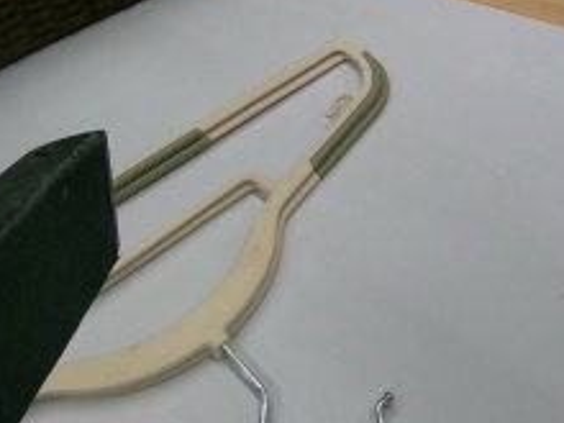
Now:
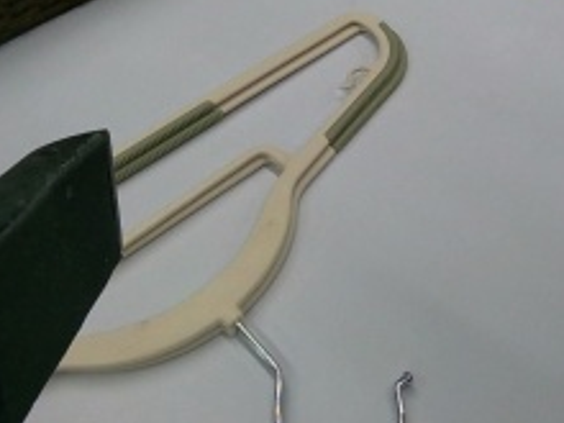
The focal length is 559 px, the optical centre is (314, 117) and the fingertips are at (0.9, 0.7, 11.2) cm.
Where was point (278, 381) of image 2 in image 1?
[263, 403]
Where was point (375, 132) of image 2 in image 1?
[358, 158]
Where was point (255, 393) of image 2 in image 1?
[240, 415]
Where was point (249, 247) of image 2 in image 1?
[236, 272]
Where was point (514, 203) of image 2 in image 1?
[494, 225]
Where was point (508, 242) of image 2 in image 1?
[490, 262]
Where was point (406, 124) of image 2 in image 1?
[388, 150]
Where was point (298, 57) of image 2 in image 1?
[284, 85]
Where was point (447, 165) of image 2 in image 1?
[428, 189]
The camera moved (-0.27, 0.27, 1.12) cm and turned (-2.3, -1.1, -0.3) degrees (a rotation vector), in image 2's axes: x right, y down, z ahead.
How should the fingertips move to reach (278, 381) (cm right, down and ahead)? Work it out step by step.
Match in image 1: (263, 403)
Lens distortion: small
With the camera's turn undone = (263, 403) rotated by (2.3, 1.1, 0.3) degrees = (273, 375)
Disparity in y = 375 - 381 = -6 px, too small to triangulate
Estimated depth ≈ 21.3 cm
Right of the camera = (x - centre x) · depth / focal length = (278 - 314) · 21.3 / 559 = -1.4 cm
Down from the camera = (y - centre y) · depth / focal length = (381 - 117) · 21.3 / 559 = 10.1 cm
Offset = (right, down, depth) - fingertips = (-1.4, 10.1, 21.3) - (0.9, 0.7, 11.2) = (-2.3, 9.4, 10.1) cm
Between the fingers? no
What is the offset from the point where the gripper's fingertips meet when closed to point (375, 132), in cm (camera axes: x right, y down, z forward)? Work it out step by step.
Match in image 1: (358, 158)
Lens distortion: small
With the camera's turn undone = (358, 158) rotated by (2.3, 1.1, 0.3) degrees = (369, 136)
Disparity in x = 369 - 375 = -6 px, too small to triangulate
Estimated depth ≈ 31.4 cm
Right of the camera = (x - centre x) · depth / focal length = (375 - 314) · 31.4 / 559 = 3.4 cm
Down from the camera = (y - centre y) · depth / focal length = (132 - 117) · 31.4 / 559 = 0.8 cm
Offset = (right, down, depth) - fingertips = (3.4, 0.8, 31.4) - (0.9, 0.7, 11.2) = (2.5, 0.1, 20.2) cm
Between the fingers? no
